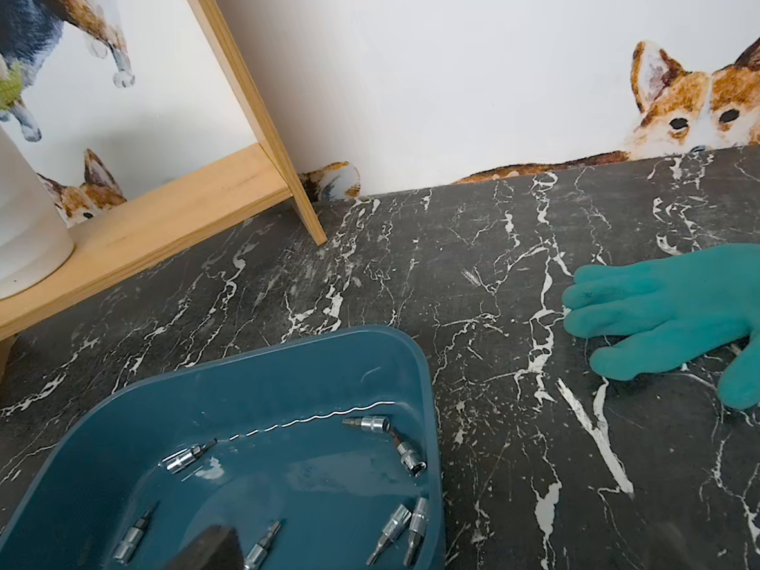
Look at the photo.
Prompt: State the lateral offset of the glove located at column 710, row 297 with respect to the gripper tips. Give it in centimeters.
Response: Approximately 17.9 centimeters to the right.

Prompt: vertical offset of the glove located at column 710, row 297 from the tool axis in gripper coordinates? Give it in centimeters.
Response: You'd move 4.4 centimeters down.

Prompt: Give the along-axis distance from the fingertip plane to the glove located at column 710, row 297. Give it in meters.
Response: 0.203 meters forward.

